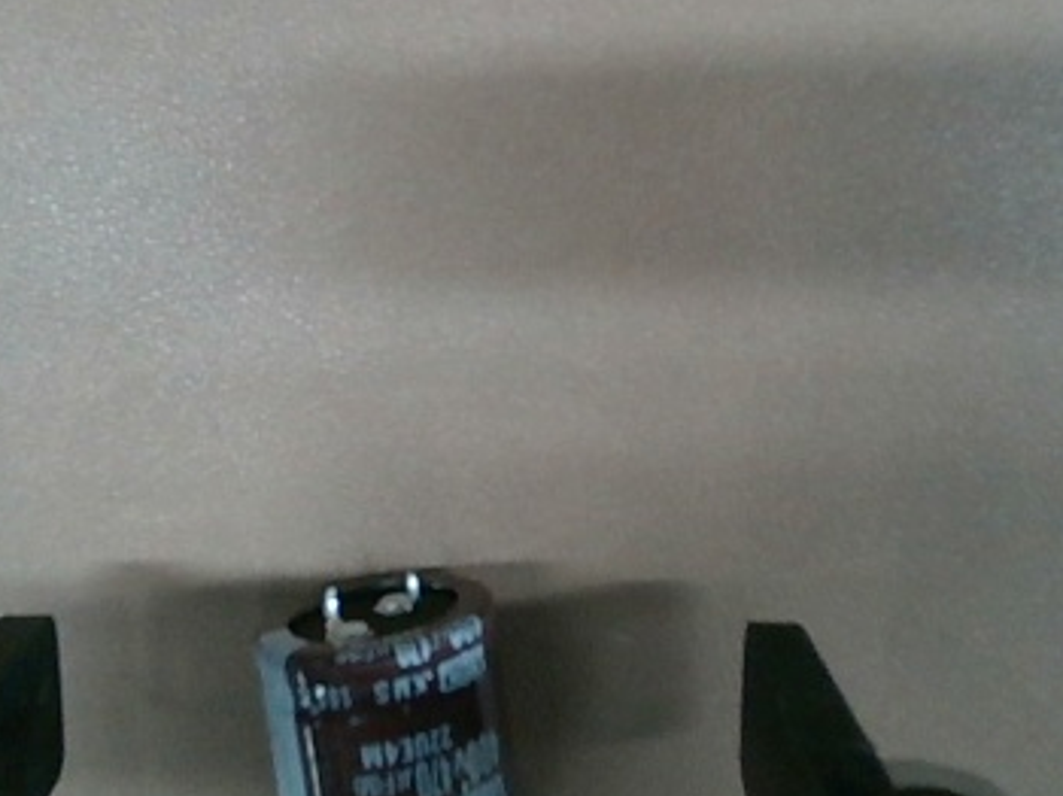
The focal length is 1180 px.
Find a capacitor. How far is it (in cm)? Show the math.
Location: (381, 697)
Edge pixels: (281, 791), (506, 758)
Size in pixels = sqrt((506 - 281)^2 + (791 - 758)^2) = 227 px
True size: about 2.7 cm
Distance from the camera = focal length * true size / size in pixels = 1180 * 2.7 / 227 = 14.0 cm
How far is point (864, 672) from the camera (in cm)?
15.8
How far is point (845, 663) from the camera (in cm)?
15.8
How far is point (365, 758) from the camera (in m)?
0.133
